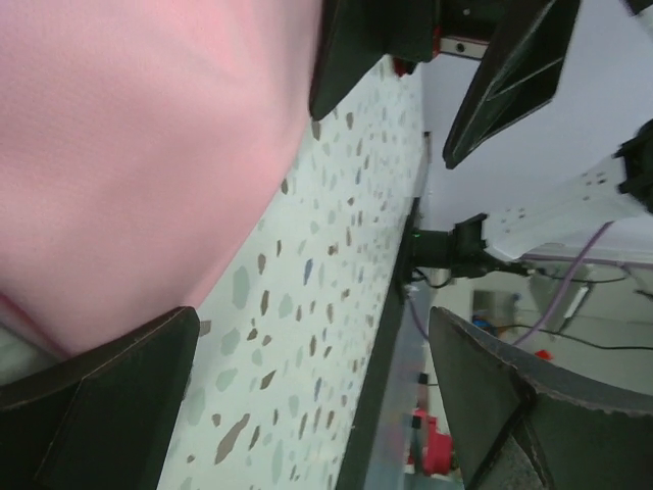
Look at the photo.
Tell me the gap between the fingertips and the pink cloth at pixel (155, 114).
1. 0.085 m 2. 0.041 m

1

